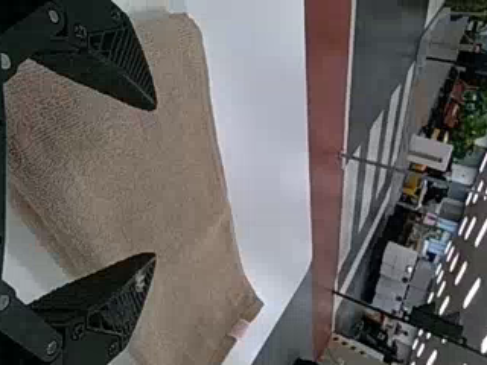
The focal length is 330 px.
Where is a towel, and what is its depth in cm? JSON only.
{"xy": [119, 193], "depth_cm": 24.8}
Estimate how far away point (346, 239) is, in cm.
501.4
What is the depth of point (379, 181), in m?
6.071
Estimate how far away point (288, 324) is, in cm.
373.2
